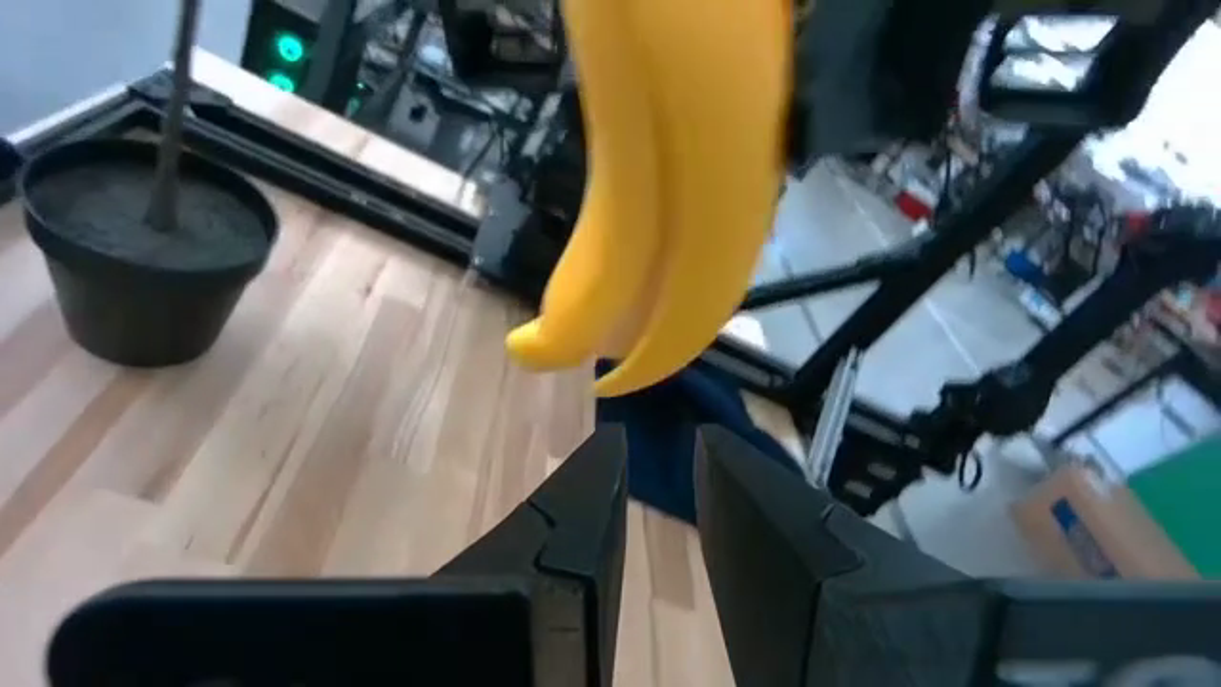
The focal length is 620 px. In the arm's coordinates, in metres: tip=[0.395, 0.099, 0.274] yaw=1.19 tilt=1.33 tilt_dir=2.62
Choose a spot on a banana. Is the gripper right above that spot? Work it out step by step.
Banana: pixel (672, 168)
Going straight down, the gripper lands: below the picture
Offset right in the picture ≈ -0.024 m
Offset up in the picture ≈ 0.010 m
Picture right, in the arm's axes = (cos(yaw), sin(yaw)) = (cos(1.19), sin(1.19)) = (0.372, 0.928)
Picture up, in the arm's axes = (-sin(yaw), cos(yaw)) = (-0.928, 0.372)
Move = offset right · picture right + offset up · picture up = -0.024 · (0.372, 0.928) + 0.010 · (-0.928, 0.372) = (-0.018, -0.019) m
Goal = tip + move = (0.395, 0.099) + (-0.018, -0.019) = (0.377, 0.080) m
Distance to move = √((-0.018)² + (-0.019)²) = 0.026 m
Lined up (within 0.02 m)? 0.026 ≥ 0.02, so no
